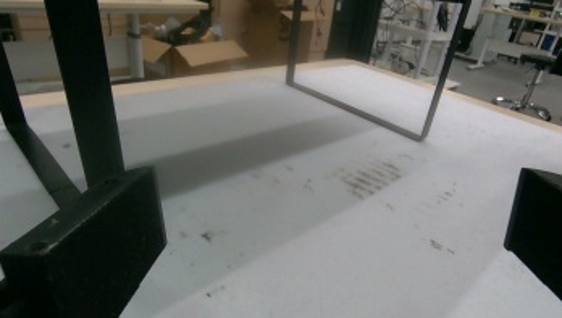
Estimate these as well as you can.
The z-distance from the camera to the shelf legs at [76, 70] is 4.8in.
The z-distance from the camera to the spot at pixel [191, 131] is 12.9in.
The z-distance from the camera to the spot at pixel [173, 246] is 7.8in.
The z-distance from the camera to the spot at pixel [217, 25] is 93.4in.
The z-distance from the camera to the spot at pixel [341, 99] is 18.2in.
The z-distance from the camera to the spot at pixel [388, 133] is 15.0in.
